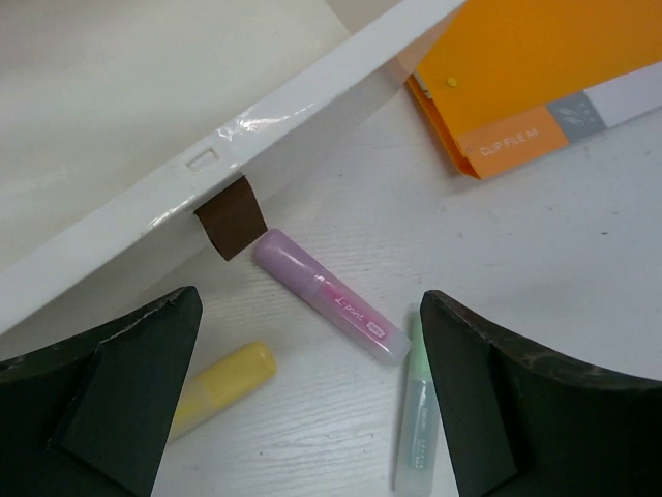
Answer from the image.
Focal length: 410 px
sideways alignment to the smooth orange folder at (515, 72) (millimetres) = right: 150
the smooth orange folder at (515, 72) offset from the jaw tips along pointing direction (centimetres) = 21.9
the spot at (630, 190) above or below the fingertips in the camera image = above
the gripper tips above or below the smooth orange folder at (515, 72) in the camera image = below
